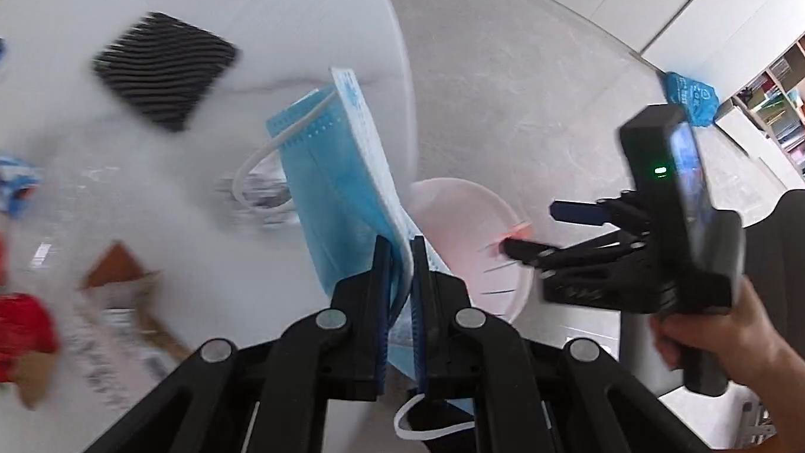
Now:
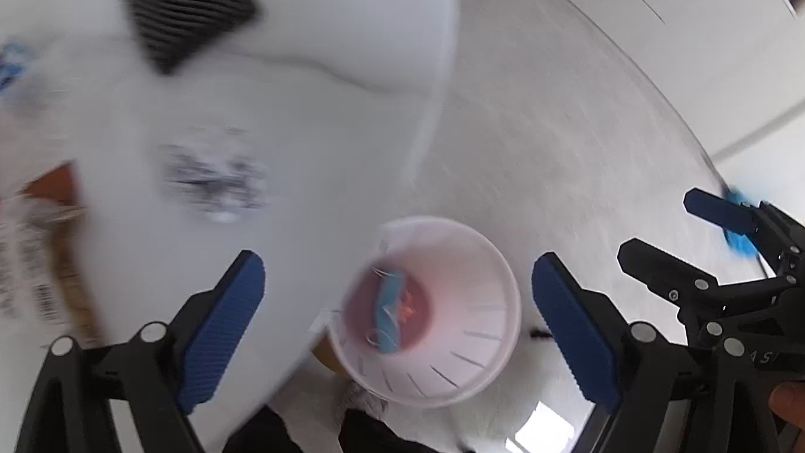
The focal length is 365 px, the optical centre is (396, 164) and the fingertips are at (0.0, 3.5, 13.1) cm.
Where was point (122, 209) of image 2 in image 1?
[195, 257]
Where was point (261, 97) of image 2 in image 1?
[273, 120]
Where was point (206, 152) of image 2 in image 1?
[270, 170]
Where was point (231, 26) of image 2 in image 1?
[220, 72]
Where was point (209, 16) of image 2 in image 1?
[200, 69]
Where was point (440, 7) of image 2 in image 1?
out of view
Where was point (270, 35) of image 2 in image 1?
[252, 69]
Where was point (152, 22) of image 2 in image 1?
[147, 90]
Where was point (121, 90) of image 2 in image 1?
[139, 159]
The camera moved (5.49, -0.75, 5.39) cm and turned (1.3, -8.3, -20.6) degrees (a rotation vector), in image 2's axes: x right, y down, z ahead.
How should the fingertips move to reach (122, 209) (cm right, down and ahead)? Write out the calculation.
Match in image 1: (195, 257)
Lens distortion: too large to triangulate
Depth ~ 19.5 cm
Right of the camera ~ -18.6 cm
Down from the camera ~ 3.1 cm
From the fingertips = (right, down, depth) - fingertips = (-18.6, 3.1, 19.5) - (0.0, 3.5, 13.1) = (-18.6, -0.4, 6.4) cm
If I closed now, would that point be between the fingertips? no
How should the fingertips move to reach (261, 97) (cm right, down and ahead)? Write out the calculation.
Match in image 1: (273, 120)
Lens distortion: small
Without the rotation = (273, 120) rotated by (-1.3, 8.3, 20.6) degrees = (349, 100)
Parallax in x = 349 - 261 = 88 px
Pixels from centre = 349 - 396 = -47 px
Depth = (focal length * move right - pixels from centre * move ahead) / parallax = (365 * 5.49 - (-47) * 5.39) / 88 = (2003.85 - (-253.33)) / 88 = 2257.18 / 88 = 25.6 cm
Right of the camera ~ -10.1 cm
Down from the camera ~ -5.0 cm
From the fingertips = (right, down, depth) - fingertips = (-10.1, -5.0, 25.6) - (0.0, 3.5, 13.1) = (-10.1, -8.5, 12.5) cm
If I closed now, would that point be between the fingertips? no
